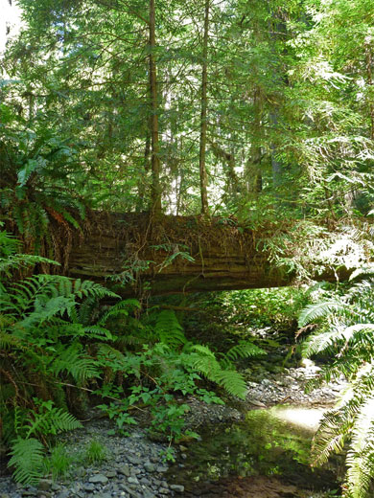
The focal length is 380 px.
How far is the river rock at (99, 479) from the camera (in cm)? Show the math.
Edge pixels: (88, 478), (108, 479)
Physical size ≈ 15.1 cm
Size in pixels = √((108 - 88)² + (479 - 478)²) = 20 px
Distance from the camera = focal length · physical size / size in pixels = 380 · 15.1 / 20 = 286.9 cm
